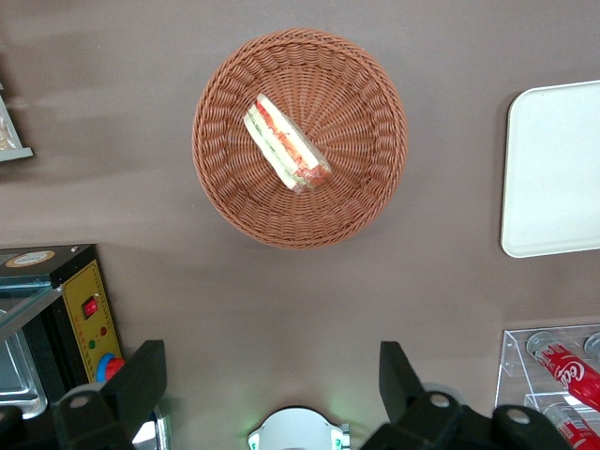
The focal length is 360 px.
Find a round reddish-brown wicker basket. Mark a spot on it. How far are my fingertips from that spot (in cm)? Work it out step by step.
Where the fingertips would meet: at (275, 346), depth ≈ 16.3 cm
Round reddish-brown wicker basket: at (367, 189), depth ≈ 54.1 cm
Forward = object depth - fingertip depth = 54.1 - 16.3 = 37.8 cm
Right of the fingertips ≈ 10.8 cm
Down from the fingertips ≈ -11.2 cm
Total distance = √(forward² + right² + down²) = √(37.8² + 10.8² + (-11.2)²) = 40.9 cm
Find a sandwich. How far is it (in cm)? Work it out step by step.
Location: (284, 143)
Edge pixels: (267, 158), (300, 130)
Span in the image = √((300 - 267)² + (158 - 130)²) = 43 px
Actual span ≈ 5.4 cm
Depth = focal length · actual span / span in the image = 360 · 5.4 / 43 = 45.2 cm
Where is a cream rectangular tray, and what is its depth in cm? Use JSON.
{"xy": [553, 169], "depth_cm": 56.0}
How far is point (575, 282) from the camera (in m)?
0.62
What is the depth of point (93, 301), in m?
0.57
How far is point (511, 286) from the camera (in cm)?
62.6
